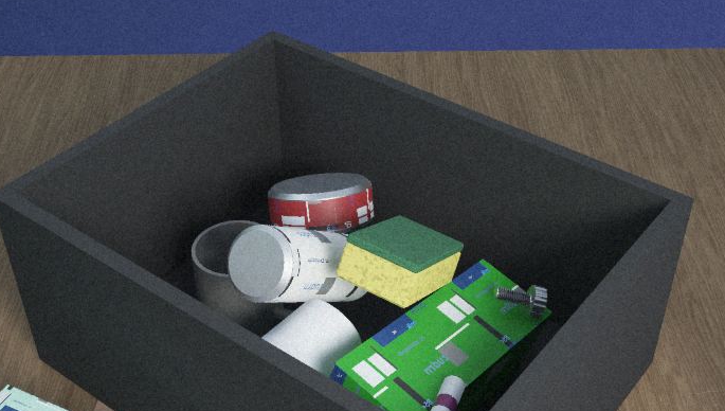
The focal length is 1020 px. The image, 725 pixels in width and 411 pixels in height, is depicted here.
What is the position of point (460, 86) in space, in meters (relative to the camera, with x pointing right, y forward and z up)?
(0.112, 1.161, 0.136)

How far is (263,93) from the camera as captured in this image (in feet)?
3.002

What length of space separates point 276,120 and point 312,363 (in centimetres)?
32.4

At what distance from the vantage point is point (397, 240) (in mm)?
702

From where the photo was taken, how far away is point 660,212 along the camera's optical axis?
28.62 inches

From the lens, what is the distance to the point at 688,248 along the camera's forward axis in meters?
0.938

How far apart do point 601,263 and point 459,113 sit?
0.161m

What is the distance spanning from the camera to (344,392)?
58.0 centimetres

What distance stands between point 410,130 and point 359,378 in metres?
0.269

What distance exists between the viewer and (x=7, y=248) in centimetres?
75.6

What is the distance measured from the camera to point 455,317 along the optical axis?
719mm

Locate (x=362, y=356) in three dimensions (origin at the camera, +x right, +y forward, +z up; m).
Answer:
(0.000, 0.661, -0.098)

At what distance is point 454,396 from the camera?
0.638m

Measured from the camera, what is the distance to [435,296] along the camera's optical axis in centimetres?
72.9

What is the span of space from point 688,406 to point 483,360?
20.6 cm

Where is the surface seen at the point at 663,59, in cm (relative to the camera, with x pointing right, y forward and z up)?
(35.8, 120.5, 17.3)

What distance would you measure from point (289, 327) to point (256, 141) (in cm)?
27.7
